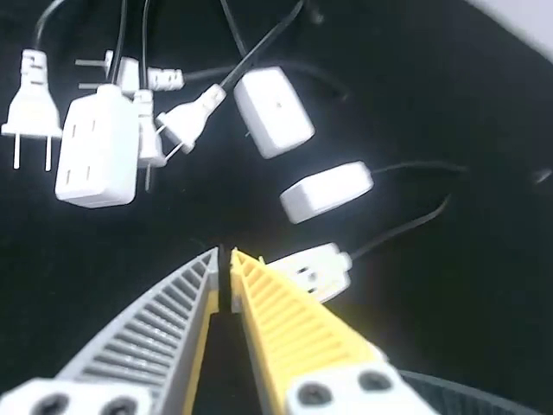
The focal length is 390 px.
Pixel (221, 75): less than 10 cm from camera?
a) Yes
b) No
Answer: b
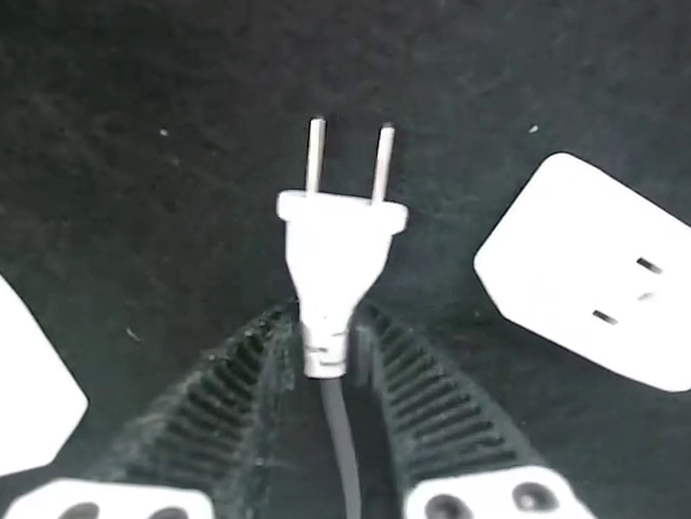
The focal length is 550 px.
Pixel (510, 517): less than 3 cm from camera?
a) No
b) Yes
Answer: a
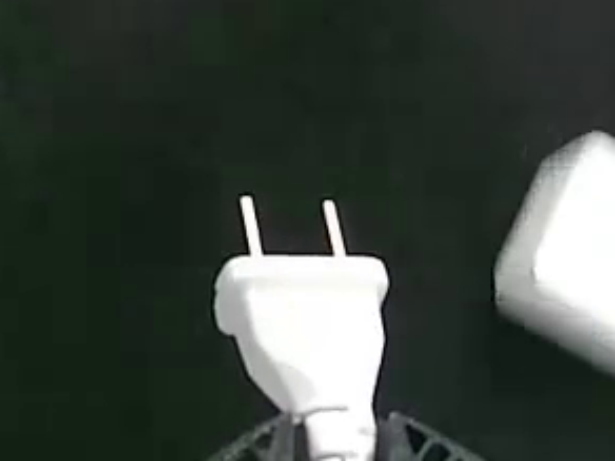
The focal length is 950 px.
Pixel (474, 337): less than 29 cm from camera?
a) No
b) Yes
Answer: b
